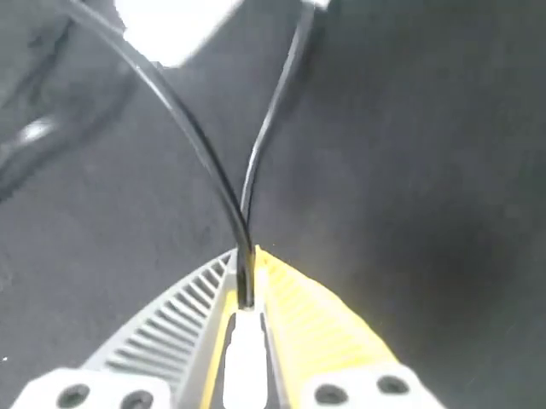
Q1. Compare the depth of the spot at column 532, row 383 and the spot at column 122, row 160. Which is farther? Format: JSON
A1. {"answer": "spot at column 532, row 383"}

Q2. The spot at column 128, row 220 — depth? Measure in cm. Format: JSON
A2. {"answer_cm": 20.1}

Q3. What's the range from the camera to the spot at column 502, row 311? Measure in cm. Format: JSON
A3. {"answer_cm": 21.0}

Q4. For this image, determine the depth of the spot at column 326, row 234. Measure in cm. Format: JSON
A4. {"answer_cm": 20.0}

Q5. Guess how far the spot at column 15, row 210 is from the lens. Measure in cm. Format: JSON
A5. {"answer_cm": 20.1}

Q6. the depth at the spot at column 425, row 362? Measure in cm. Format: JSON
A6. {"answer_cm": 22.2}

